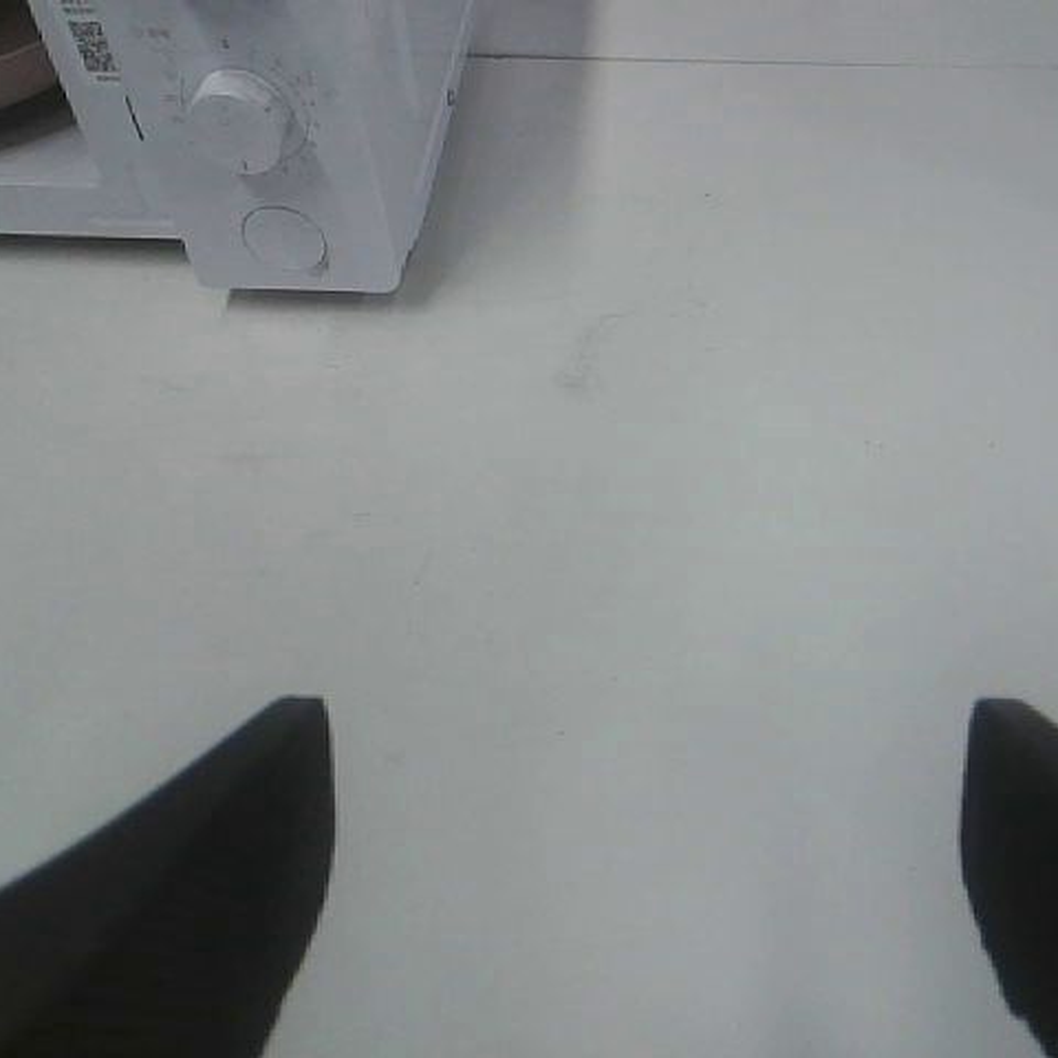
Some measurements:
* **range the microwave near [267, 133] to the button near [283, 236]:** 2.5 inches
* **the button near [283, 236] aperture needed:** 1.4 inches
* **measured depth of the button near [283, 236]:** 19.3 inches
